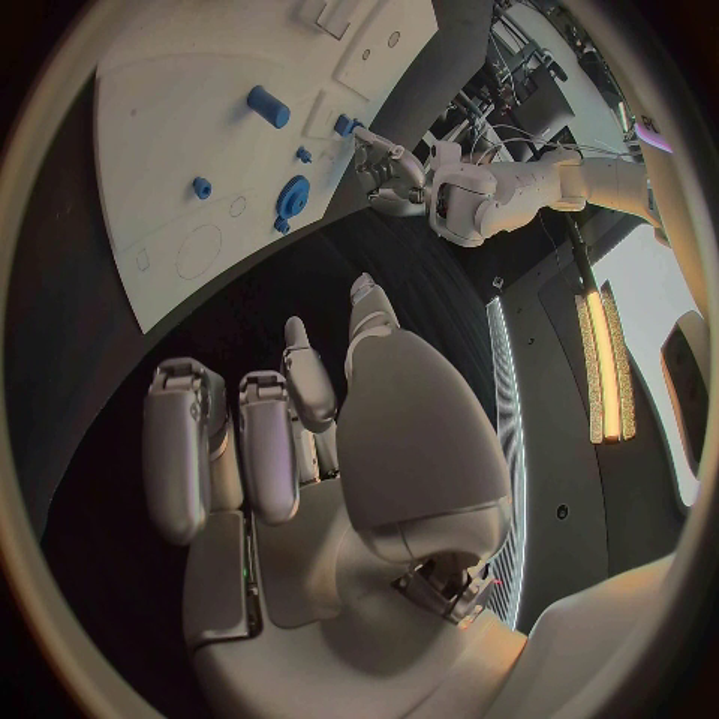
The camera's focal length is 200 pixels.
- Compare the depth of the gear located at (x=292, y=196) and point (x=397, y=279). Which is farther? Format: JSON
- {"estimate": "point (x=397, y=279)"}
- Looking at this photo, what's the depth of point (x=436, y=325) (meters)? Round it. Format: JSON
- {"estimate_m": 1.22}
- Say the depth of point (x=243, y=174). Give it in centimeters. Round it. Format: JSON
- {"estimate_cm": 16}
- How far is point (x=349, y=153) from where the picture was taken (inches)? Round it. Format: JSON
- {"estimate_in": 12}
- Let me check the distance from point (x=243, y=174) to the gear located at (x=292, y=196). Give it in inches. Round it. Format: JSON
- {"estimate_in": 4}
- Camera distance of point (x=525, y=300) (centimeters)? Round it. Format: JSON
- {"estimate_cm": 176}
